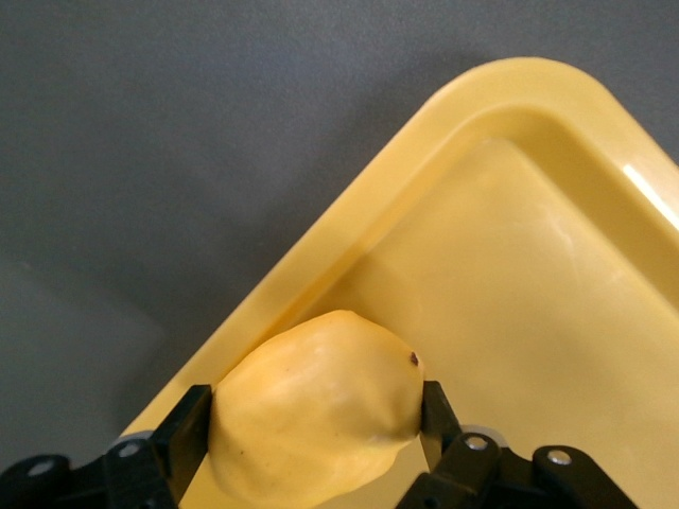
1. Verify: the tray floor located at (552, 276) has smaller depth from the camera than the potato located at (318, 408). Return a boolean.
false
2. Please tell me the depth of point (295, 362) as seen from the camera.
about 13.4 centimeters
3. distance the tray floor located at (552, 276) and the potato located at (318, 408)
about 10.1 centimeters
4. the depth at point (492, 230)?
about 15.6 centimeters
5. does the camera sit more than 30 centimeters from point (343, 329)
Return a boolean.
false
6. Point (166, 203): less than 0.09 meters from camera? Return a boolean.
false
